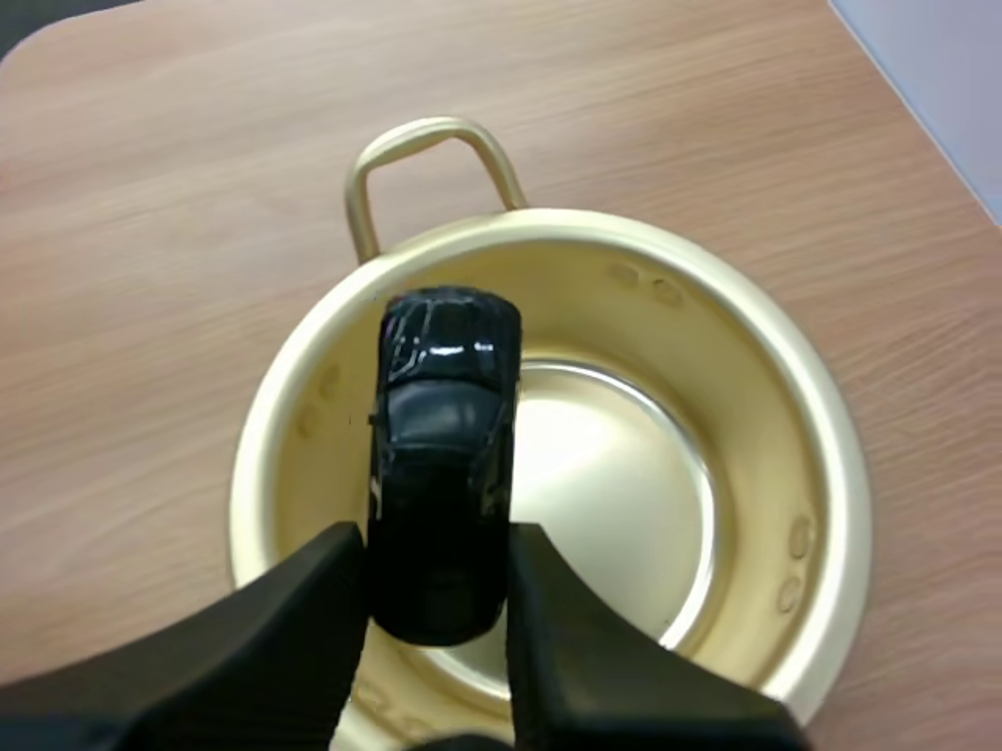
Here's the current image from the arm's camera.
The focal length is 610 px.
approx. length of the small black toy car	7 cm.
